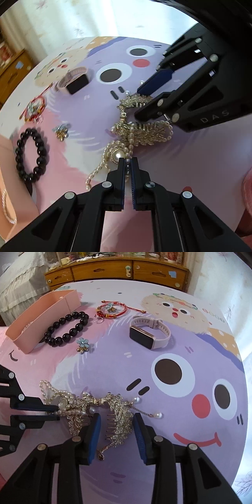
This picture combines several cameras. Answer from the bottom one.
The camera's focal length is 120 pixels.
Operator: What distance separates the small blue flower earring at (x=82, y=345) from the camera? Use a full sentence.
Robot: Along the camera's viewing axis, the small blue flower earring at (x=82, y=345) is 0.164 m out.
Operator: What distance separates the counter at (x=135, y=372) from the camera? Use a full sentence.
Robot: Along the camera's viewing axis, the counter at (x=135, y=372) is 0.155 m out.
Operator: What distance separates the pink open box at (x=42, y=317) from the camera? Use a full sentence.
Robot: Along the camera's viewing axis, the pink open box at (x=42, y=317) is 0.168 m out.
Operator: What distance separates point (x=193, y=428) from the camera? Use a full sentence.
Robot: Along the camera's viewing axis, point (x=193, y=428) is 0.122 m out.
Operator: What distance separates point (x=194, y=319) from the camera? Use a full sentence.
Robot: Along the camera's viewing axis, point (x=194, y=319) is 0.220 m out.
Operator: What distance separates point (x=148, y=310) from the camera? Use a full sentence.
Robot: Along the camera's viewing axis, point (x=148, y=310) is 0.223 m out.
